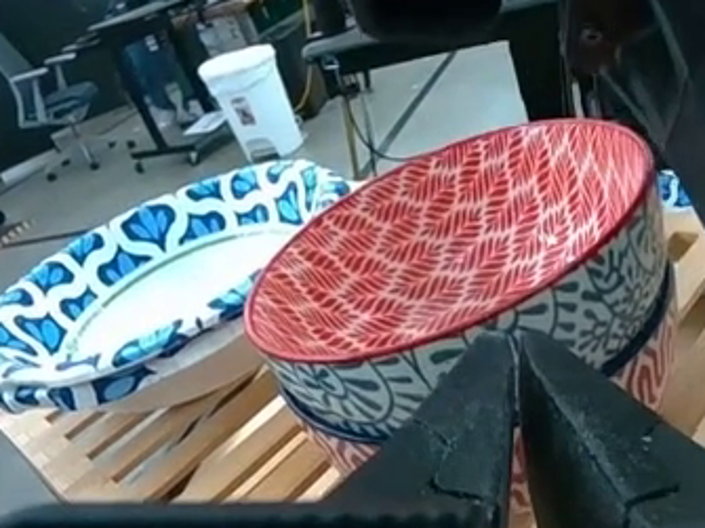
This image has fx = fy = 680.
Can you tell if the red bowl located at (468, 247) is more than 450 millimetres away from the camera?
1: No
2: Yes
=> 1
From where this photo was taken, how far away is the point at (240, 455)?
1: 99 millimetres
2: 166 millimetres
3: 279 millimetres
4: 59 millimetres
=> 3
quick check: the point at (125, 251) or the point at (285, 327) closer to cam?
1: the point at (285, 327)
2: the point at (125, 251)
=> 1
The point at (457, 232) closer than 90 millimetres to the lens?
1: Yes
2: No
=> 2
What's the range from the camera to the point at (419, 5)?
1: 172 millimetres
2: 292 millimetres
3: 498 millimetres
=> 1
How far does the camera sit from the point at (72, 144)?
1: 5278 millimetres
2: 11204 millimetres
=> 1
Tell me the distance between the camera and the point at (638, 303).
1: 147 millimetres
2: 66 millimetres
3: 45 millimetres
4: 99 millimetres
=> 1
